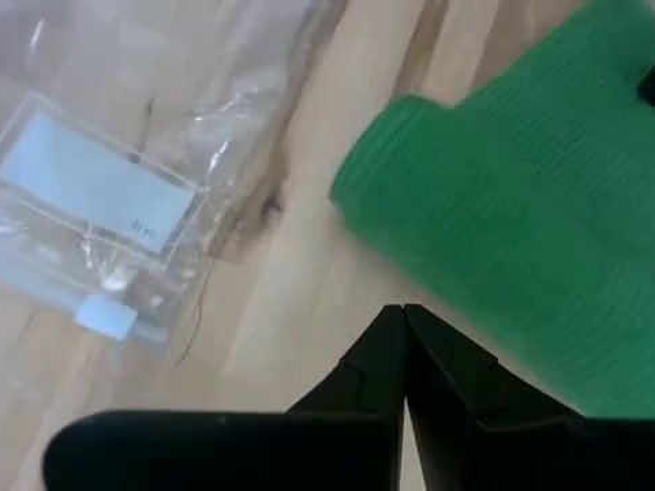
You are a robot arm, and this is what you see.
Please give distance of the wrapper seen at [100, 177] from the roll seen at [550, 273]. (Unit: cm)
14.5 centimetres

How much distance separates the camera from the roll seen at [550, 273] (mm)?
127 millimetres

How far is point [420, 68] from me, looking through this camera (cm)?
15.6 centimetres

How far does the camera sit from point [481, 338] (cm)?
13.9 centimetres

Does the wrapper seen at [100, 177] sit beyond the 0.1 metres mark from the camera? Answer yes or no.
Yes

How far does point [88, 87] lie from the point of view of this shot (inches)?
6.0 inches

